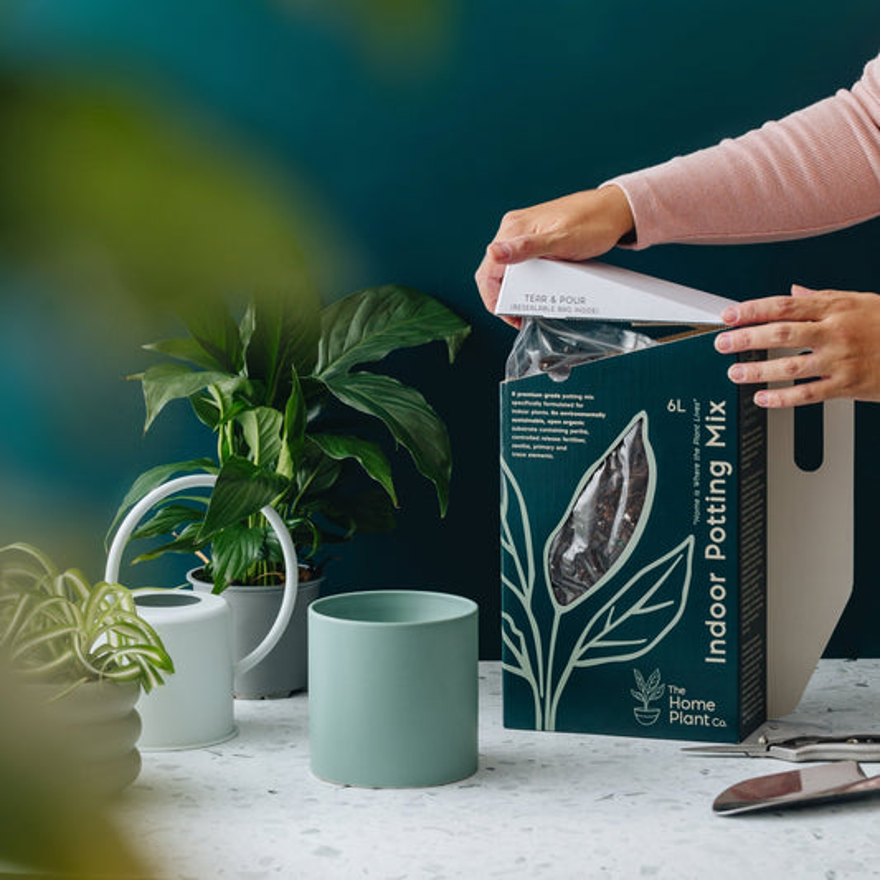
Query: From this vantage point, how far off is the mint green cylindrical pot seen at 393,689? Roughly is fine. Answer in a sentence.
Result: It's 1.3m away.
Query: Is the gap between the camera and the potting mix box seen at 654,517 smaller than 3m?
Result: yes
Query: So how far away from us is the potted plant seen at 293,441 in this picture? Roughly is fine. Tell me briefly.
Result: Somewhere near 1.5m.
Query: How far is point 832,745 from where the picture was taken? Roughly is fine. Answer in a sentence.
Result: The camera is 1.3m from point 832,745.
Query: What distance separates point 406,132 from the camera? Roughly is fine. Answer in a sentence.
Result: It's roughly 1.6m from the lens.
